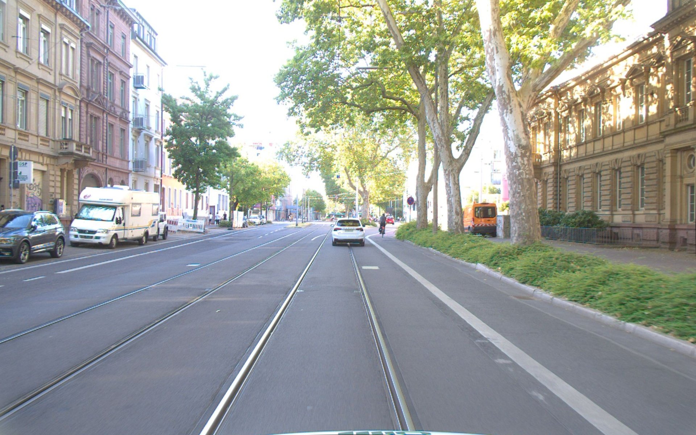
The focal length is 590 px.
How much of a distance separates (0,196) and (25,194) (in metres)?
1.96

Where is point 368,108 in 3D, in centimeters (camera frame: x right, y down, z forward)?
(106, -704, 4092)

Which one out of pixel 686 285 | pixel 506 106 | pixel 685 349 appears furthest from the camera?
pixel 506 106

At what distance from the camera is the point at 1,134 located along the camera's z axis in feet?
94.7

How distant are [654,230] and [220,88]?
3598 cm

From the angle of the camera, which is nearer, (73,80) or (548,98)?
(73,80)

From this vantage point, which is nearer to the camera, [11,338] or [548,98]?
[11,338]

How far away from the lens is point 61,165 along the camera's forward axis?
35054 mm

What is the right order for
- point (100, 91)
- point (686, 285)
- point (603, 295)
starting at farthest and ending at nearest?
point (100, 91) > point (603, 295) > point (686, 285)

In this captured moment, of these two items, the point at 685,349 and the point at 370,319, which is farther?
the point at 370,319

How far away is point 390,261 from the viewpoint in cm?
1967

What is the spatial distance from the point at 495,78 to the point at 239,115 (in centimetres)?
3811

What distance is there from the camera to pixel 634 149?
104 feet

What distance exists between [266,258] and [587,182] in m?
25.1

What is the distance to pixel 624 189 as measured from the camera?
32.7m

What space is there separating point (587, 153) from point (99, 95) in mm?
33206

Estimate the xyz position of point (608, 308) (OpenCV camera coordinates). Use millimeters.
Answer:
(4181, 1483, 9621)

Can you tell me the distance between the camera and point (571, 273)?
12686 mm

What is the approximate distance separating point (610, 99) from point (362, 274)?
83.7 feet

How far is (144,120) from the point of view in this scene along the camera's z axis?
4898 cm

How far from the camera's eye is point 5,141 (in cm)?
2878

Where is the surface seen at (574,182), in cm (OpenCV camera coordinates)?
(1497, -201, 3980)

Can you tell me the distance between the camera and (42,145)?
32.9m
